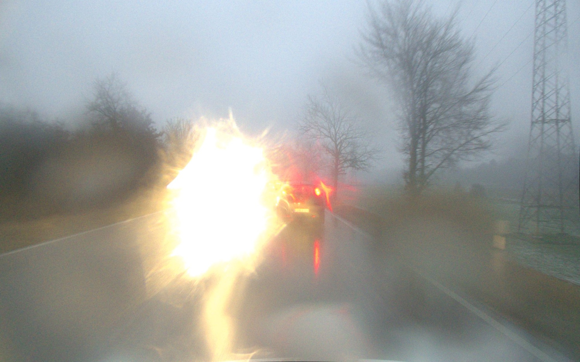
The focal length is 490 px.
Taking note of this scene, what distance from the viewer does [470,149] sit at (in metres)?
22.5

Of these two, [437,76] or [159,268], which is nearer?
[159,268]

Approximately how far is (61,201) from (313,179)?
11.8 m

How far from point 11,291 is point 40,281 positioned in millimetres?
629

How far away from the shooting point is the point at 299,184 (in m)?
16.1

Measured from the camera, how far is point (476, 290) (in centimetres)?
698

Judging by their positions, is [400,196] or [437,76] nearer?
[437,76]

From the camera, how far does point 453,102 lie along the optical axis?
73.2 feet

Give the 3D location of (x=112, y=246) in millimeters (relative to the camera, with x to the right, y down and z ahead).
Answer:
(-4002, 1439, 10712)

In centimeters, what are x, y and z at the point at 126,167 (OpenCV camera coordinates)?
(-1060, -64, 3069)

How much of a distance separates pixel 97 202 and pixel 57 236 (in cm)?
1497

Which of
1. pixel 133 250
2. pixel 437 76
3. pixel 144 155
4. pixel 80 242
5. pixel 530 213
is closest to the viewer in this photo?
pixel 530 213

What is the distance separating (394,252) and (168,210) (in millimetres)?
14900

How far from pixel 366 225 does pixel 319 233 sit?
170 cm

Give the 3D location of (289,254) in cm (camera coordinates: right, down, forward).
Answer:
(-18, 233, 1571)

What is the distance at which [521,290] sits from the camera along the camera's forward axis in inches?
258

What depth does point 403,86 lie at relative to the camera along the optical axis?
21565 mm

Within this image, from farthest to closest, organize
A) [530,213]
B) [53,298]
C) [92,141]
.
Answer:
[92,141] → [530,213] → [53,298]

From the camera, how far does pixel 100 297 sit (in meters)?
6.19

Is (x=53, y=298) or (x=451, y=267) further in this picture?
(x=451, y=267)

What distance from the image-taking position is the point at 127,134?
127 ft

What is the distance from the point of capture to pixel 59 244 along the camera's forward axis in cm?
1142

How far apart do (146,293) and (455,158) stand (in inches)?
773
